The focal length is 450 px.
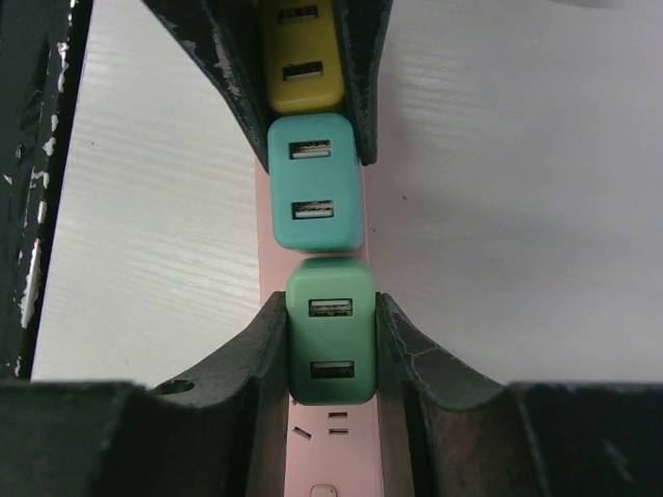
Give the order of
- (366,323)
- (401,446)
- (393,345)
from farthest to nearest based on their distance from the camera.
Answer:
(366,323) → (393,345) → (401,446)

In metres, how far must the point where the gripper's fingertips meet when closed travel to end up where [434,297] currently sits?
0.074

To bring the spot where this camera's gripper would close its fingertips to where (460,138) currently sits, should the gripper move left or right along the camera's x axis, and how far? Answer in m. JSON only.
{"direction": "right", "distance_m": 0.058}

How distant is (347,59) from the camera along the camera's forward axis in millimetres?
115

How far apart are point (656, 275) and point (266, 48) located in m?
0.188

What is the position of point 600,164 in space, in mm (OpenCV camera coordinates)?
(119, -37, 195)

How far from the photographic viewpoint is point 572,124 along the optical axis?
0.196m

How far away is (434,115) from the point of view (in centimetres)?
20.4

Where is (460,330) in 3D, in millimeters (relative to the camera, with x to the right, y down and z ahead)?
(60, 38, 206)

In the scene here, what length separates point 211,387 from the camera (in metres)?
0.073

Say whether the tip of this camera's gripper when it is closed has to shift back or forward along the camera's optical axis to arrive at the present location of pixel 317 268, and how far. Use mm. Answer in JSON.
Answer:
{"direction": "back", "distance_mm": 23}

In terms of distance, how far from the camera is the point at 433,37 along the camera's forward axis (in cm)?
20.2

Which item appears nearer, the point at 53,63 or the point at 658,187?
the point at 658,187

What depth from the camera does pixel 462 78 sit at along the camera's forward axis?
201 millimetres

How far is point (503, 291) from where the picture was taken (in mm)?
203

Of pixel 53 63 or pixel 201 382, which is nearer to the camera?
pixel 201 382

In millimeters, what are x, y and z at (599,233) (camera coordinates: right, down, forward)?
(119, -7, 196)

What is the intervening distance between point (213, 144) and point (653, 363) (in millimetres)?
226

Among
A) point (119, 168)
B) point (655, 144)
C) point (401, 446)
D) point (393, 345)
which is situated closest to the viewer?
point (401, 446)

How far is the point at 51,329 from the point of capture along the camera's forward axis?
23.5 cm

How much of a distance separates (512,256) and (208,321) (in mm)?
148

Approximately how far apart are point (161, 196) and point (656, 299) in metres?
0.235

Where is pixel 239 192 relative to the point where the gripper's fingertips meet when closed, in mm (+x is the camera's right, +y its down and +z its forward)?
(-45, -45, 68)

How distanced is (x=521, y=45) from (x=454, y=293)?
0.378 ft

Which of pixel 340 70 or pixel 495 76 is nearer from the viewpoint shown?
pixel 340 70

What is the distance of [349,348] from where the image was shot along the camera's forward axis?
0.125 meters

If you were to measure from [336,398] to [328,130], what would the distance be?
3.04 inches
